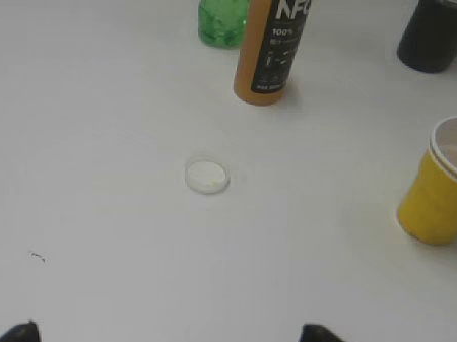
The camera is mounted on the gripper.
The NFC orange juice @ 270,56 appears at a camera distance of 45.0 cm.
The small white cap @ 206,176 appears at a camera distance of 44.0 cm.
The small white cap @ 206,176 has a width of 4.0 cm.
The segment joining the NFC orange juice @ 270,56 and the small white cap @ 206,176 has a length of 12.3 cm.
